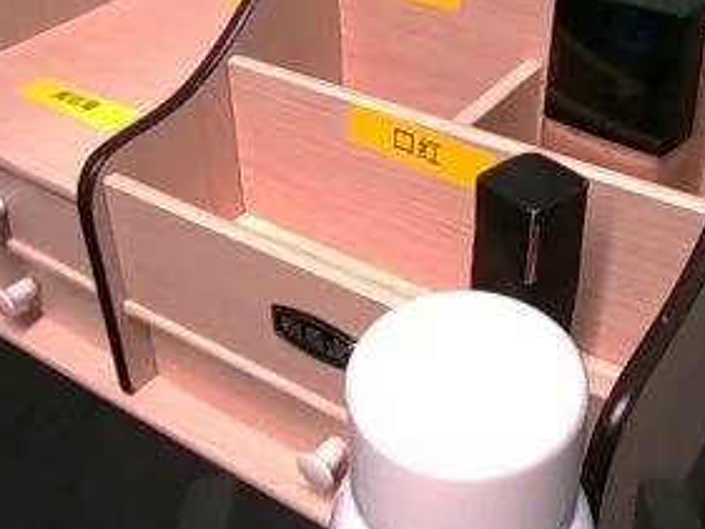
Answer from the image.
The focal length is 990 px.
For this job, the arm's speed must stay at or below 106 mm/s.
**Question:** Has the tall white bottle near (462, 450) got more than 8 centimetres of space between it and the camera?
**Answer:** Yes.

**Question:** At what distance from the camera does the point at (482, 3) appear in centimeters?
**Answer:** 31.4

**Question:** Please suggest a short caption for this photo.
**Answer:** Labelled wooden organizer behind a white container

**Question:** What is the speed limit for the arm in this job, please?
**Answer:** 106 mm/s

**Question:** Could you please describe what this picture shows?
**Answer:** A pinkish wooden organizer with compartments, small drawers and yellow labels holds black items, with a white rounded container in front of it.

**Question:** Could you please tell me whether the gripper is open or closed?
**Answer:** The gripper's fingers can't be made out clearly, so I can't tell.

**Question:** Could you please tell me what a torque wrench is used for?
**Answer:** It tightens a bolt or nut to a specific torque.

